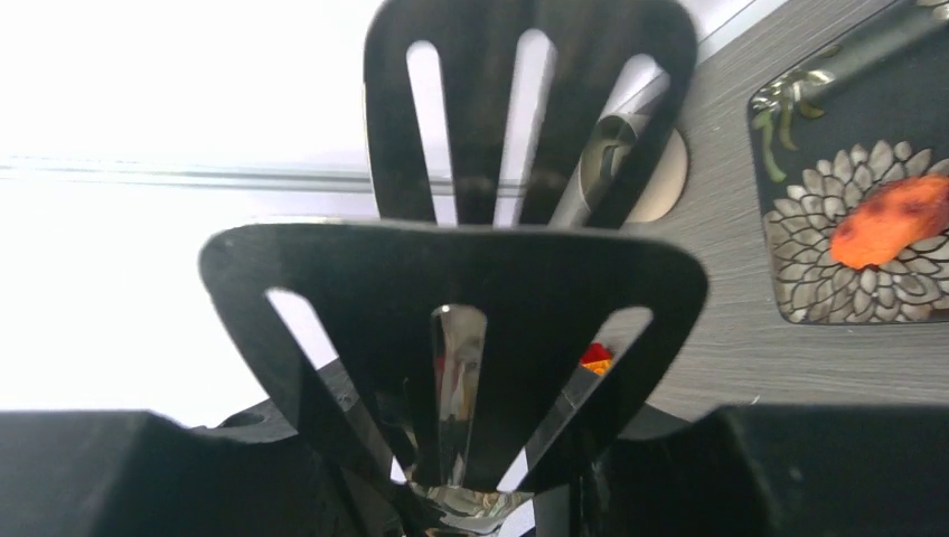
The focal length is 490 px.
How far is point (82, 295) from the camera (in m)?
0.737
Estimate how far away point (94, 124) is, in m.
0.672
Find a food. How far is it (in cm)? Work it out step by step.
Position in the image: (891, 218)
Endpoints: (876, 192), (907, 246)
Span in pixels = sqrt((907 - 876)^2 + (246 - 192)^2) = 62 px
Physical span: about 3.8 cm
Distance = focal length * physical span / span in pixels = 490 * 3.8 / 62 = 30.0 cm
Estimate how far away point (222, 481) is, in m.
0.033
